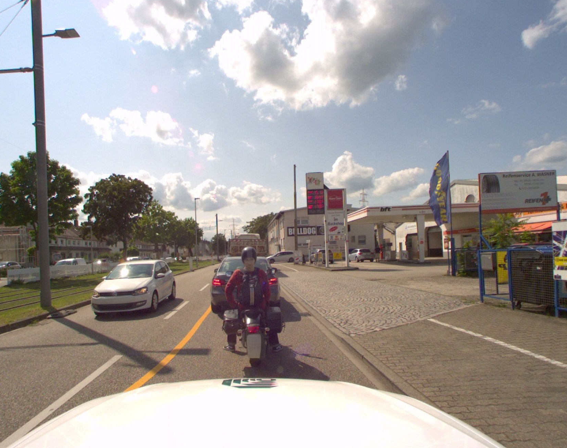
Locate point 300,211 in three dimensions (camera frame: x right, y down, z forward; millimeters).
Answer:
(2175, -1656, 50620)

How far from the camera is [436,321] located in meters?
6.80

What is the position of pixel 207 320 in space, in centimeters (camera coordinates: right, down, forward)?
(-182, 226, 753)

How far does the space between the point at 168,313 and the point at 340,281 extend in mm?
9345

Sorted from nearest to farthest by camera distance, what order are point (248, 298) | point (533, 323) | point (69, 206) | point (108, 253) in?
point (248, 298) → point (533, 323) → point (69, 206) → point (108, 253)

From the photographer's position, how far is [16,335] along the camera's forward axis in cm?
633

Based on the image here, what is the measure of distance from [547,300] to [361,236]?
55.3 metres

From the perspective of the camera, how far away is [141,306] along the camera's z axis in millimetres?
8498

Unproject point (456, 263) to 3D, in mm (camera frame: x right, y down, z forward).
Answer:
(8267, 1979, 17110)

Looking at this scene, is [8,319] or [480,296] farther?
[480,296]

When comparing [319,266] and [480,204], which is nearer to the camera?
[480,204]

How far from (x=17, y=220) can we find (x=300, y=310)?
22.9 m

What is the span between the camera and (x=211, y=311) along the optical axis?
8.47 metres

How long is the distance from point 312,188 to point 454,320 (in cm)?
2000

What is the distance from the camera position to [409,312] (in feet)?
25.2

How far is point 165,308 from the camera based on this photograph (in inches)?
356

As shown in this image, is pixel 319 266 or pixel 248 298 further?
pixel 319 266

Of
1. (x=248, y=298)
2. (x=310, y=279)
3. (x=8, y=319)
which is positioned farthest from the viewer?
(x=310, y=279)

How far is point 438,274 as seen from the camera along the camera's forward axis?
18.4 m

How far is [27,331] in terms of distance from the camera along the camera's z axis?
6.57 metres

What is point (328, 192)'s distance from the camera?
26.4 m

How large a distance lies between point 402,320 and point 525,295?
2762mm

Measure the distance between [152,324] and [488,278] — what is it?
809 centimetres
